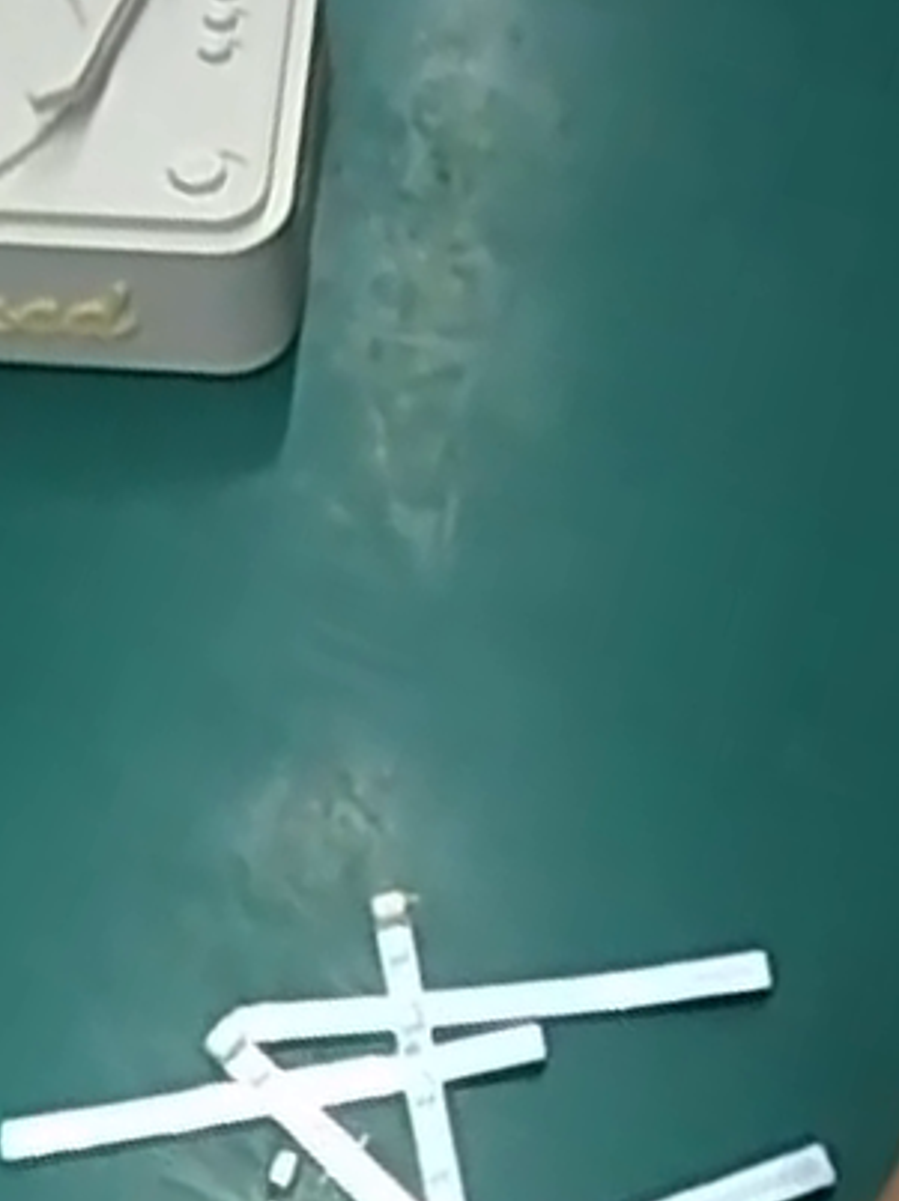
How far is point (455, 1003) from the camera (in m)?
0.336
